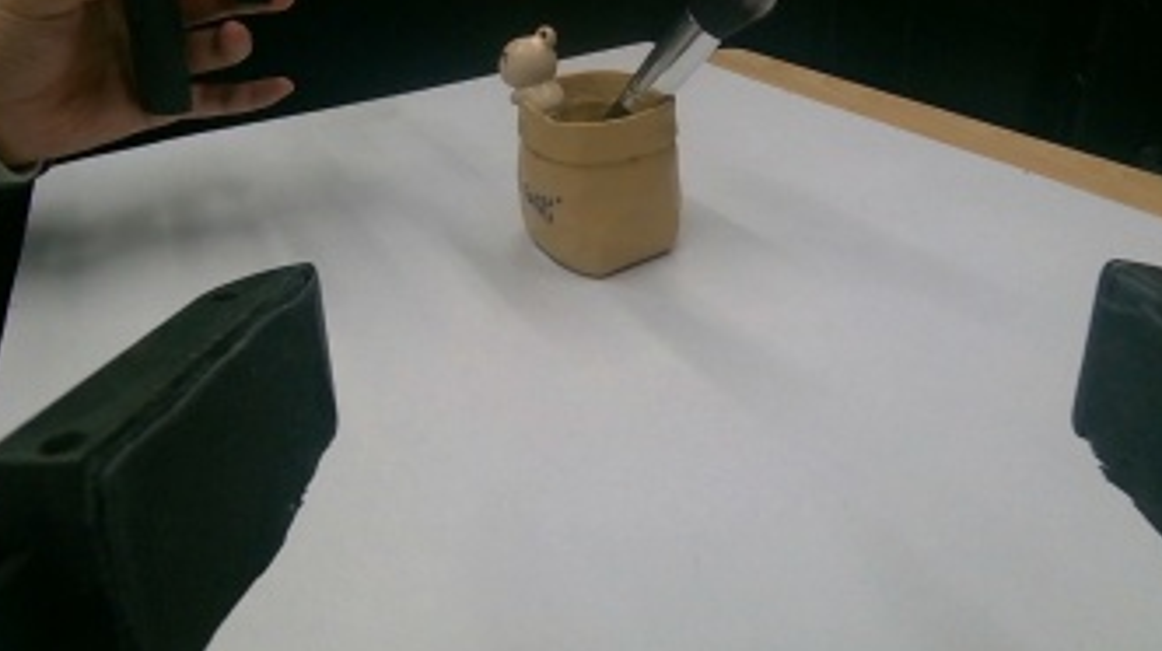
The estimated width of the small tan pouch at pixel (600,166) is 7 centimetres.
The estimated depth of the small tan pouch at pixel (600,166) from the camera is 33 centimetres.
